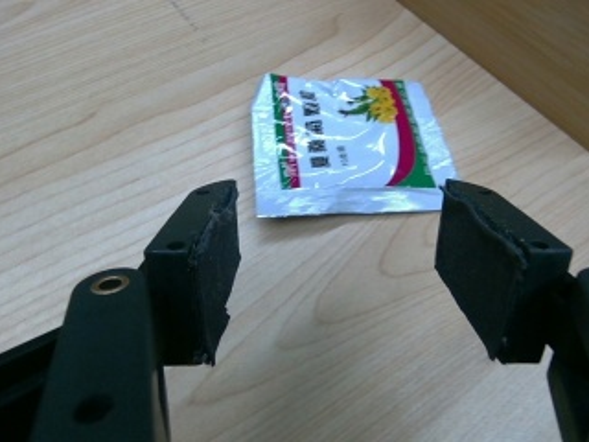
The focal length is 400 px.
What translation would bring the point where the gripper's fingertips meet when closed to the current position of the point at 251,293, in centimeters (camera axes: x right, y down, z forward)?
(-3.0, 2.3, 2.9)

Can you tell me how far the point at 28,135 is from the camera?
0.566ft

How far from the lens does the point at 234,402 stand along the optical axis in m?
0.124

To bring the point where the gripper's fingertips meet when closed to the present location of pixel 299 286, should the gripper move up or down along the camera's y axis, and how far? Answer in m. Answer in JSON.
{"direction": "down", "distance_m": 0.021}

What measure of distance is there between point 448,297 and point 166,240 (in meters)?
0.105

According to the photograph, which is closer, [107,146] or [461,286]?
[461,286]

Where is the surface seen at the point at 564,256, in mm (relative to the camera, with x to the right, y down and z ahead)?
(48, 6, 69)

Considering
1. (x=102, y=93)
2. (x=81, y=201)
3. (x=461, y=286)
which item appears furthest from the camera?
(x=102, y=93)

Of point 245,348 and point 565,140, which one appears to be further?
point 565,140

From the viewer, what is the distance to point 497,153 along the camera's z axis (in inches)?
6.72

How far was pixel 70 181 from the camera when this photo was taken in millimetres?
162

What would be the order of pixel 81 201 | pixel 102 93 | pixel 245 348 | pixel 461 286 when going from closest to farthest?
pixel 461 286 < pixel 245 348 < pixel 81 201 < pixel 102 93

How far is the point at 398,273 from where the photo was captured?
14.4 centimetres

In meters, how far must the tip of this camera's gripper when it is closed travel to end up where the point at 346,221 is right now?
0.044

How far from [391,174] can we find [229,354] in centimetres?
8.9

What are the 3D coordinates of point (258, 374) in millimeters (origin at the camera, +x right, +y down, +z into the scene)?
(-11, 49, 128)

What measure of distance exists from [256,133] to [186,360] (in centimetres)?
10.6

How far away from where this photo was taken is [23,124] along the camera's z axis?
17.5 centimetres

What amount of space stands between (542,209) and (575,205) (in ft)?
0.050

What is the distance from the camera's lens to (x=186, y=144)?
171 millimetres

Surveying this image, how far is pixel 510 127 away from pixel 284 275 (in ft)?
0.408

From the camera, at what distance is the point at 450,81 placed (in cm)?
19.2

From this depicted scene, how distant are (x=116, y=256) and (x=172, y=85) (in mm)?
87

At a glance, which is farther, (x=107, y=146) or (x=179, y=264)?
(x=107, y=146)

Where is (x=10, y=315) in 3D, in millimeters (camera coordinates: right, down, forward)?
(-94, 31, 136)

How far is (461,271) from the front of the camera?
0.092 metres

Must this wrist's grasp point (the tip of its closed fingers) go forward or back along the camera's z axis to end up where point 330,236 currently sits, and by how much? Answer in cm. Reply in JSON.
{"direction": "forward", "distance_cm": 4.0}
